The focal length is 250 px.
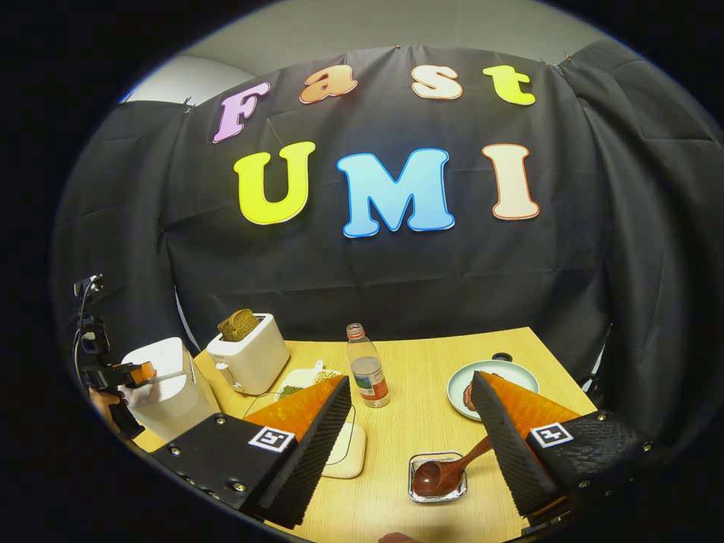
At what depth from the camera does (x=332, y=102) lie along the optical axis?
2.178 ft

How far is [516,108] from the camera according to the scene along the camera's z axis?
21.49 inches

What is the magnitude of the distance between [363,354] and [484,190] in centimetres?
63.2

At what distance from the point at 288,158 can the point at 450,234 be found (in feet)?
2.021

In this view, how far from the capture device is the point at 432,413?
15.05 inches

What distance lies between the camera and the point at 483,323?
0.719m

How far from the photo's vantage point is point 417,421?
370mm

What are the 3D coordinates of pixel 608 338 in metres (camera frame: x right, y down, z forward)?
(0.869, 0.282, 0.490)

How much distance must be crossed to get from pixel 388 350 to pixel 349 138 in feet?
2.497

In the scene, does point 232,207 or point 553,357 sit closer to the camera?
point 553,357

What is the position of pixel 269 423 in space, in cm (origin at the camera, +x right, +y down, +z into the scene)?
(-4.6, 7.5, 8.2)

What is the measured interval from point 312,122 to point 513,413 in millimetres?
941

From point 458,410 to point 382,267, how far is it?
51.7 centimetres

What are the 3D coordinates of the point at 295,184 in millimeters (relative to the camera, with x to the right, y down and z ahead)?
(-233, -323, 738)

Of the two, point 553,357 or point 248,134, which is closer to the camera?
point 553,357

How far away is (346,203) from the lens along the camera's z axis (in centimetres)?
73.3

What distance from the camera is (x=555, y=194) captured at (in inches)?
22.63

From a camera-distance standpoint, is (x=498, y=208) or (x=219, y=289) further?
(x=219, y=289)

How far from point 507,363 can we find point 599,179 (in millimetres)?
817

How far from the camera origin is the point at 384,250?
742 mm

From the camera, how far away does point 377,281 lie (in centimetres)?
76.7
